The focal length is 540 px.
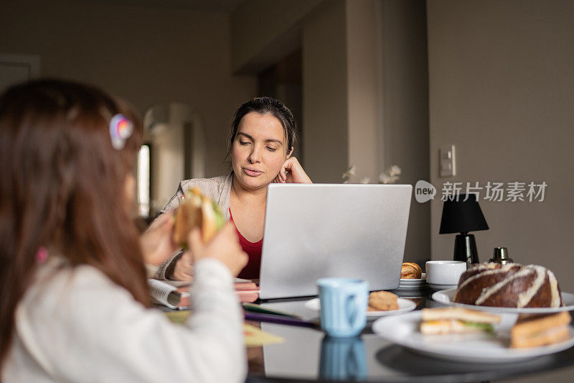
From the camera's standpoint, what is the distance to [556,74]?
186 centimetres

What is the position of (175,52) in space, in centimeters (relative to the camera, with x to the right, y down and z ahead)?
(-104, -128, 502)

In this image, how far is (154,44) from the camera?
4.97m

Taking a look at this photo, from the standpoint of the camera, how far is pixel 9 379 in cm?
67

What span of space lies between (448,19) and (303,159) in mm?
1800

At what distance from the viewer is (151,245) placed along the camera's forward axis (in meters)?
0.99

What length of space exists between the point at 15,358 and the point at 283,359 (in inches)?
13.6

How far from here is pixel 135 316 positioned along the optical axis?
63 centimetres

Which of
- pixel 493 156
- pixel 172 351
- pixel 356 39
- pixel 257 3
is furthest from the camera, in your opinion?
pixel 257 3

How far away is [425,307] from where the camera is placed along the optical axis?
3.66ft

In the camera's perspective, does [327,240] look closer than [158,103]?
Yes

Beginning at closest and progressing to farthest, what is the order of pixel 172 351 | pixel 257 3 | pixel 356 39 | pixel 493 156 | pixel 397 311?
1. pixel 172 351
2. pixel 397 311
3. pixel 493 156
4. pixel 356 39
5. pixel 257 3

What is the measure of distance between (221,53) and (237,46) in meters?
0.23

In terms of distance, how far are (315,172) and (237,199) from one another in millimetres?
1657

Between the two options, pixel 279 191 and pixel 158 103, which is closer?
pixel 279 191

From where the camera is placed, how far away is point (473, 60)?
7.49ft

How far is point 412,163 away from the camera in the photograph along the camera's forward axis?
321 centimetres

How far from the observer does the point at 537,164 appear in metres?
1.94

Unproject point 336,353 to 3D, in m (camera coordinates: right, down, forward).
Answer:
(0.07, 0.23, 0.78)

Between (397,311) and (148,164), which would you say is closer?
(397,311)

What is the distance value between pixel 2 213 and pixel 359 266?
0.77m

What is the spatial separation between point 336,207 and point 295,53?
354 cm

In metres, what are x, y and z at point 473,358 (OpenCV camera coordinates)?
(0.25, 0.22, 0.73)
